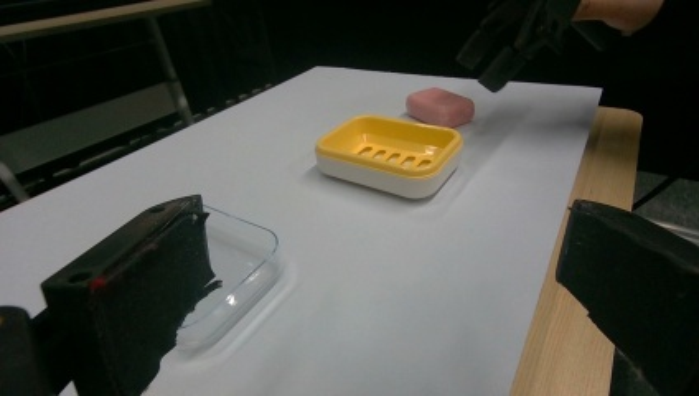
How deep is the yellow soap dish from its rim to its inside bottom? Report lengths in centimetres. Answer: 2.6 cm
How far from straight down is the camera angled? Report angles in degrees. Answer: 56°
